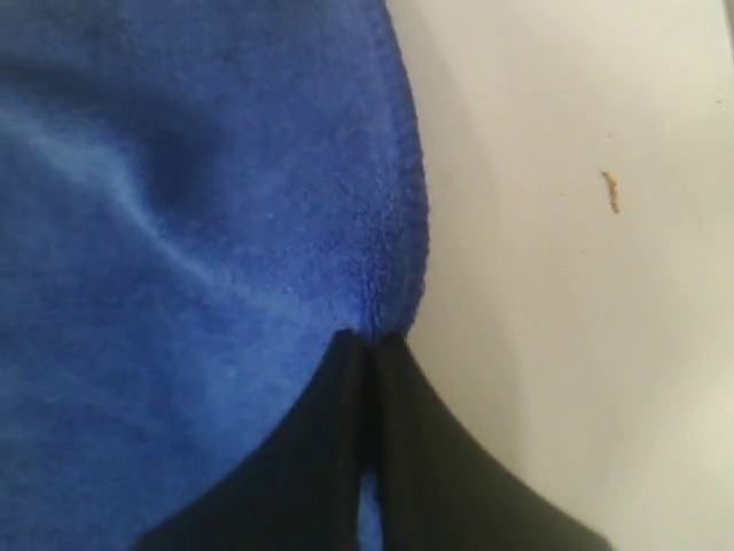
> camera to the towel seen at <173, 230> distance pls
173 mm.
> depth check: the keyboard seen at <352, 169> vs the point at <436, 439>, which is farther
Keyboard not visible.
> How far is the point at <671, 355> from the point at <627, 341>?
17 mm.
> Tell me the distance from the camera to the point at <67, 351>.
173 mm.
